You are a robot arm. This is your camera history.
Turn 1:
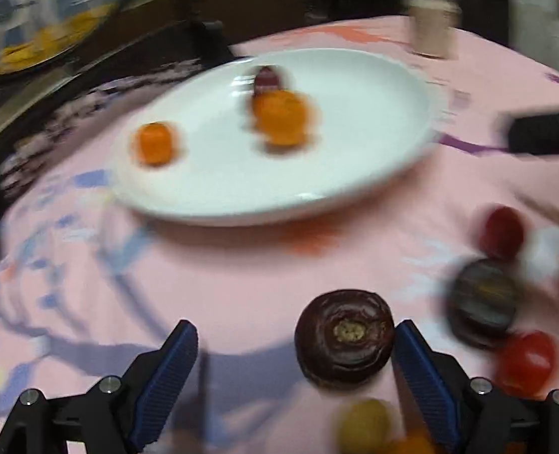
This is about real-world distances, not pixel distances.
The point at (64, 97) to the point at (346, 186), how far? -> approximately 34.2cm
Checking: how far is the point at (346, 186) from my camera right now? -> approximately 13.4cm
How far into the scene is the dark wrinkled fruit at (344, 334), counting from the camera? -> approximately 10.6cm
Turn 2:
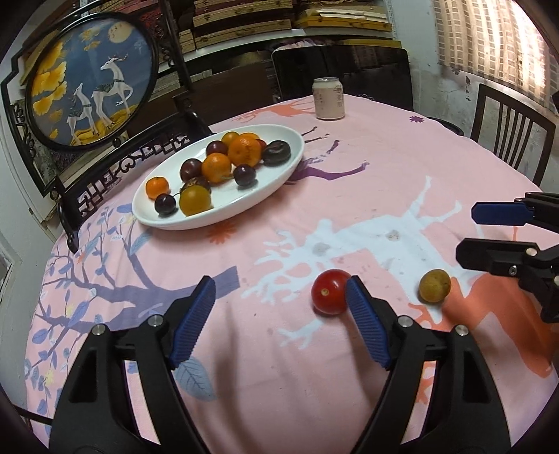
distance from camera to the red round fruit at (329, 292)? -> approximately 12.6cm
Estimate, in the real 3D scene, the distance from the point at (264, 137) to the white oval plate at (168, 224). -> approximately 22.9cm
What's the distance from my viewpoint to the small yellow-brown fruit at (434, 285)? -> approximately 11.3cm
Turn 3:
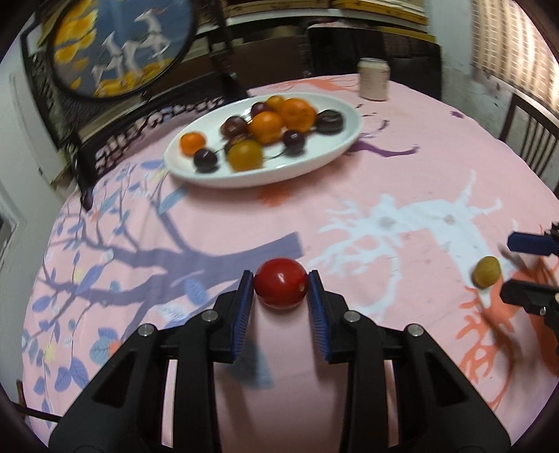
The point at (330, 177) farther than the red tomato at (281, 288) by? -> approximately 9.9cm
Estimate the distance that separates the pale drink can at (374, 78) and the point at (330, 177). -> approximately 29.7cm
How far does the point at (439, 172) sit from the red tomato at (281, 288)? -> approximately 22.3cm
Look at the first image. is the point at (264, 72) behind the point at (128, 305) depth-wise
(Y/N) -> Y
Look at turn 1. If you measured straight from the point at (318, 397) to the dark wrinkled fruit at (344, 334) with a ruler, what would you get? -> approximately 3.2cm
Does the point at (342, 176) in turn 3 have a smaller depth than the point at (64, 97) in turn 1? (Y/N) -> Y
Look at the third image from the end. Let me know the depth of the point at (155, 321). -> approximately 14.6cm
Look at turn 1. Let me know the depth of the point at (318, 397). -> approximately 11.1cm
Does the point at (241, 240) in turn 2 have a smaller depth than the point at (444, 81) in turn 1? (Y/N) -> Y
